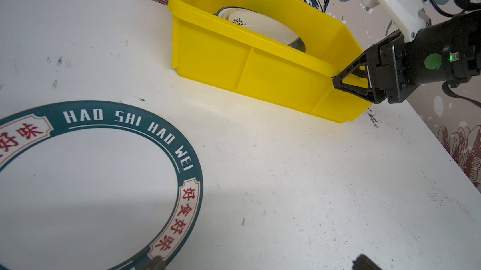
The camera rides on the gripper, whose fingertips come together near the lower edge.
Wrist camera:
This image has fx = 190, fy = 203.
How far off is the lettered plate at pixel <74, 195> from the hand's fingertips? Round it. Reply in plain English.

Right now, the lettered plate at pixel <74, 195> is 17 cm from the gripper tips.

